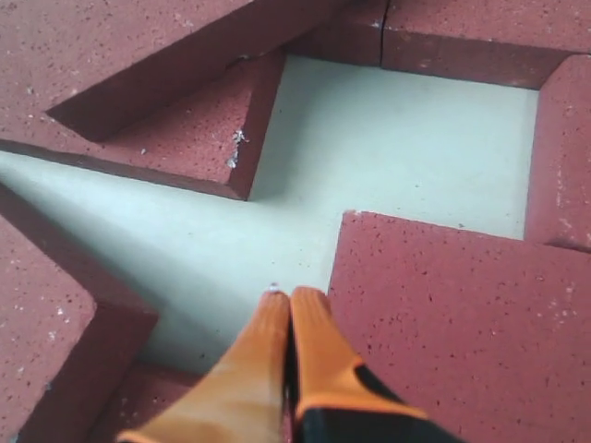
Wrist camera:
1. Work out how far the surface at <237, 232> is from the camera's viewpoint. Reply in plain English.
Seen from the camera, the surface at <237, 232> lies at a depth of 0.330 metres.
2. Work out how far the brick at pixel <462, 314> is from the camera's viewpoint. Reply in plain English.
Seen from the camera, the brick at pixel <462, 314> lies at a depth of 0.247 metres.
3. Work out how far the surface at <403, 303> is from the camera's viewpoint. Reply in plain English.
Seen from the camera, the surface at <403, 303> lies at a depth of 0.253 metres.
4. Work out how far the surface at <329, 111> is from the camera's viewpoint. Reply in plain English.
Seen from the camera, the surface at <329, 111> lies at a depth of 0.343 metres.
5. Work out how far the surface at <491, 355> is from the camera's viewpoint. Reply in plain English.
Seen from the camera, the surface at <491, 355> lies at a depth of 0.240 metres.
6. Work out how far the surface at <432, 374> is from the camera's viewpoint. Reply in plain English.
Seen from the camera, the surface at <432, 374> lies at a depth of 0.242 metres.
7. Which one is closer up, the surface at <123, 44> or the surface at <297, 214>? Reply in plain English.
Of the surface at <123, 44> and the surface at <297, 214>, the lower depth value goes to the surface at <123, 44>.
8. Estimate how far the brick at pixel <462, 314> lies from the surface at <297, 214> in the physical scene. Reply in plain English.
distance from the surface at <297, 214> to the brick at pixel <462, 314> is roughly 0.129 metres
